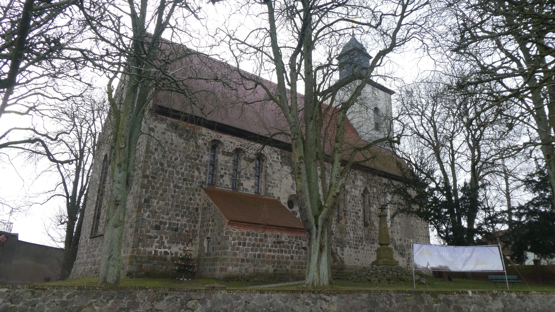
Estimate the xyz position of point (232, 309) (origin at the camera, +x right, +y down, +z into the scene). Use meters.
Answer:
(-0.84, 2.92, 6.95)

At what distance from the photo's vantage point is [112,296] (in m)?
6.29

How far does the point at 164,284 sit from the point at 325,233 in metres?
5.14

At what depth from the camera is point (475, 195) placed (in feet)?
54.3

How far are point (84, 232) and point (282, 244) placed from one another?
9.55m

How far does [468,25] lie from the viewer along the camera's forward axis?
8.77 meters

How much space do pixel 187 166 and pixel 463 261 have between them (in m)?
10.3

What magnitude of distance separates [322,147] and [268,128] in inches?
214

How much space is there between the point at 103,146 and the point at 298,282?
1134cm

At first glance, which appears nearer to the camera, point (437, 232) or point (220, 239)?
point (220, 239)

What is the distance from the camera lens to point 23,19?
5.21 meters

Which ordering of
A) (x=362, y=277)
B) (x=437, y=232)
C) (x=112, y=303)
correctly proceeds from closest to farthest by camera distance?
(x=112, y=303), (x=362, y=277), (x=437, y=232)

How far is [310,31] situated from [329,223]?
5.45 meters

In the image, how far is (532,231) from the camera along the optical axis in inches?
566

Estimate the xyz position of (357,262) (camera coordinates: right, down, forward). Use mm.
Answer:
(4269, 5694, 19609)

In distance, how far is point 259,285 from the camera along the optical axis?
1193 cm

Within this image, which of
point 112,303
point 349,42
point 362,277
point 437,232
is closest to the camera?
point 112,303

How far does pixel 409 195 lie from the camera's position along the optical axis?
58.0 ft

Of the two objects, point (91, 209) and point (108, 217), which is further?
point (91, 209)

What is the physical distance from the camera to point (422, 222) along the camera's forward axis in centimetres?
2505

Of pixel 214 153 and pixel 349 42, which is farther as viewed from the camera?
pixel 214 153

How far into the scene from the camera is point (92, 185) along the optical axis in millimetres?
18172

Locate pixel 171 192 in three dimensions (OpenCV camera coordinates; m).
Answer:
(-4.09, 1.40, 14.16)
